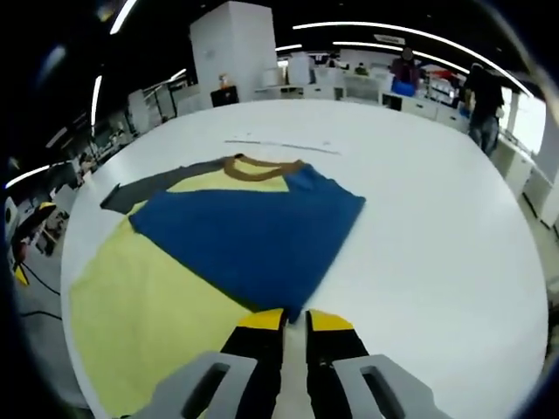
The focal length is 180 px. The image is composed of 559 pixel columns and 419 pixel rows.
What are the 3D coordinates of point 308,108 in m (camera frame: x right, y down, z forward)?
(0.068, -0.431, 0.593)

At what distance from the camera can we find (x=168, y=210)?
21.9 cm

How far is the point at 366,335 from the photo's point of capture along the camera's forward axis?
10.4 cm

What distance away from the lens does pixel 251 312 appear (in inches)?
4.89

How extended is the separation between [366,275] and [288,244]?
7.2 cm

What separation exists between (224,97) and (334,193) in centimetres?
273.2

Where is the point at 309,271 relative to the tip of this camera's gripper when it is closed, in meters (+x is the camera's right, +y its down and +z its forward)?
(0.004, -0.019, 0.014)

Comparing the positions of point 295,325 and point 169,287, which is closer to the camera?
point 295,325

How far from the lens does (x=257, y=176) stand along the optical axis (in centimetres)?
25.2

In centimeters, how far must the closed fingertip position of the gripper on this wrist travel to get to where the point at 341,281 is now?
3.2

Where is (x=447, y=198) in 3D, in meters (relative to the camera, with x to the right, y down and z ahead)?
(0.223, -0.036, 0.191)

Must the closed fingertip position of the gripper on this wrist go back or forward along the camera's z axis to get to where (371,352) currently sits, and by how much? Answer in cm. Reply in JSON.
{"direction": "back", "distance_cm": 3.4}

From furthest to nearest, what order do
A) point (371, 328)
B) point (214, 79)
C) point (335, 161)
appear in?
point (214, 79) > point (335, 161) > point (371, 328)

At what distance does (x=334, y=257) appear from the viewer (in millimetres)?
152

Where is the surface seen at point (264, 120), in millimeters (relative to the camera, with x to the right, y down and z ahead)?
(-81, -319, 505)

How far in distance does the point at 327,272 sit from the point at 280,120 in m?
0.485

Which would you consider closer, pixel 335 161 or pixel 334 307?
pixel 334 307

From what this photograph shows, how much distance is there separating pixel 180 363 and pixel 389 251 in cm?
20.1

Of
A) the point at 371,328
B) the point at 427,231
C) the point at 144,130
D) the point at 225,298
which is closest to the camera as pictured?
the point at 371,328

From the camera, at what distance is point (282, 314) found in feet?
0.318

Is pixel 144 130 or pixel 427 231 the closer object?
pixel 427 231

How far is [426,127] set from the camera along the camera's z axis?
450 millimetres

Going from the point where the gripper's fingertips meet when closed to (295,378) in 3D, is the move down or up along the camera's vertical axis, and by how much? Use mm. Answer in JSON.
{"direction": "down", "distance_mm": 44}

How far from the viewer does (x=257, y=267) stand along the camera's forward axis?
0.149 meters

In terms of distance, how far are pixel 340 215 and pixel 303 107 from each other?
0.622 meters

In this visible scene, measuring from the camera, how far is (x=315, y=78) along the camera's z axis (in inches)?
70.85

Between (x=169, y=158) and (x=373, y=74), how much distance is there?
207.9 centimetres
